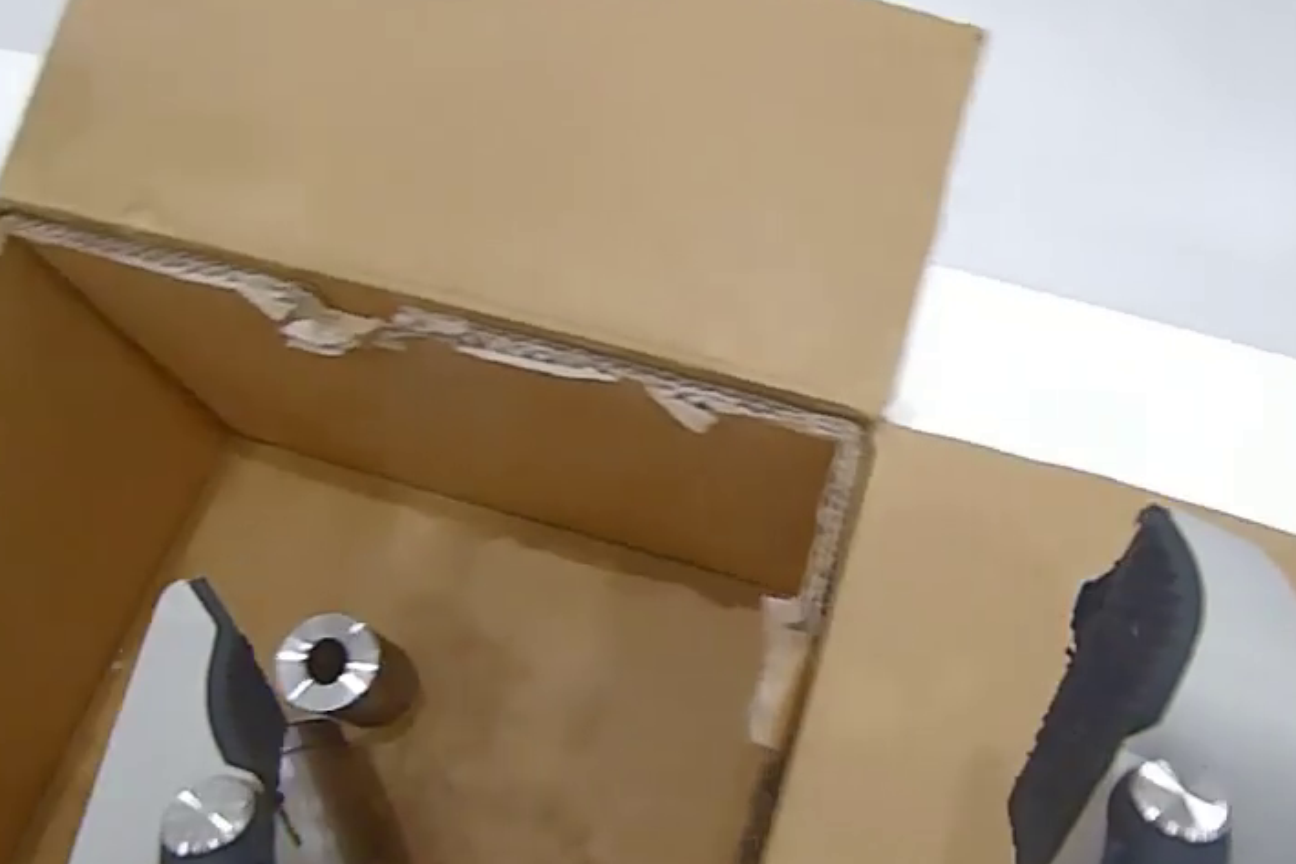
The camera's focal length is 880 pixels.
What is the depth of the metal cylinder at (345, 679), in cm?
32.2
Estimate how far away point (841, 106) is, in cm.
24.4
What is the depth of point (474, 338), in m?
0.26
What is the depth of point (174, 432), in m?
0.38
